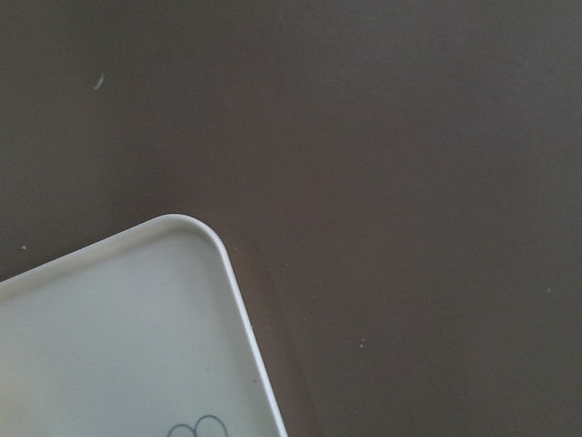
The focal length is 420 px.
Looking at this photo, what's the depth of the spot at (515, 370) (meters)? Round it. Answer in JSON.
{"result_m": 0.22}
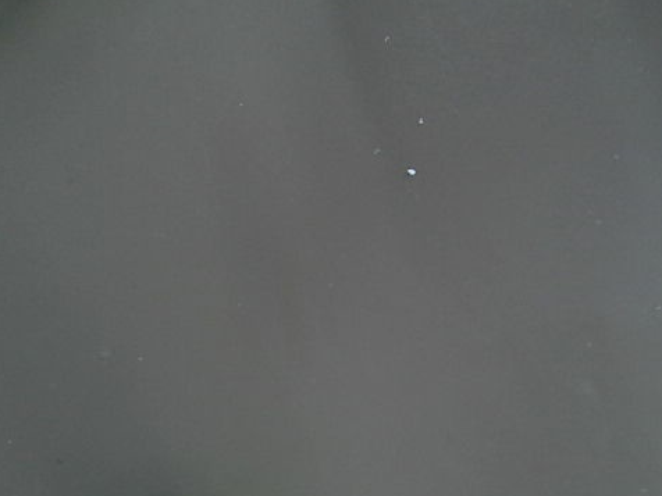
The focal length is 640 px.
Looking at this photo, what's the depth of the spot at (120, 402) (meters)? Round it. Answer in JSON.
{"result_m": 0.33}
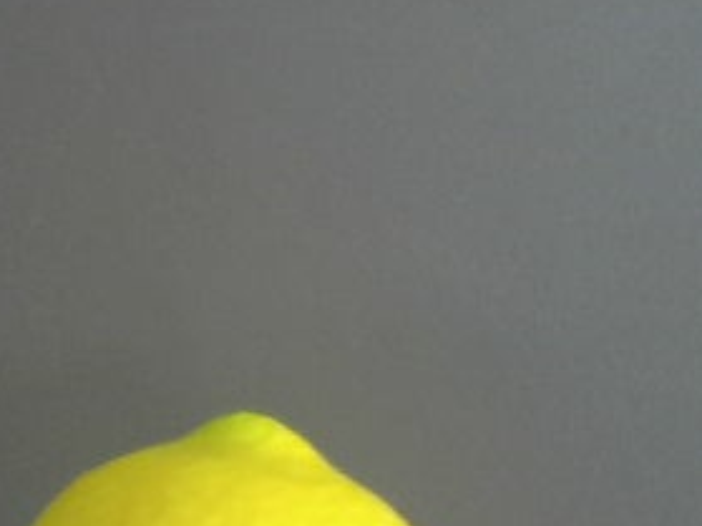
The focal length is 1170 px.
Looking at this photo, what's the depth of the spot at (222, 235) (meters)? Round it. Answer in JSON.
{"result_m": 0.20}
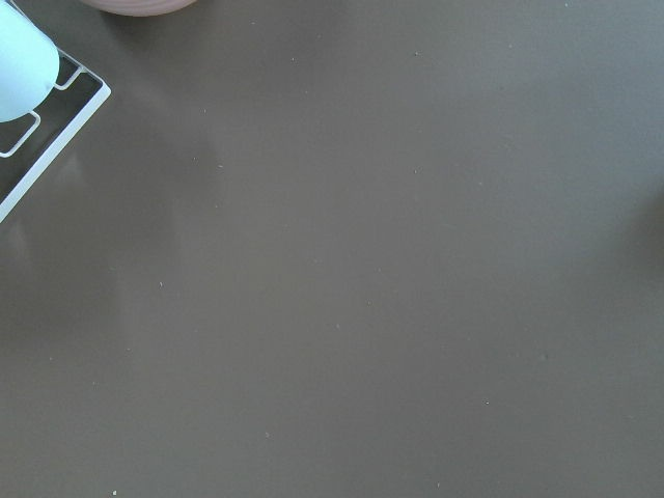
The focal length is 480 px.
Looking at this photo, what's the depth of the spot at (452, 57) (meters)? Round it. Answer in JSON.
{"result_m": 0.44}
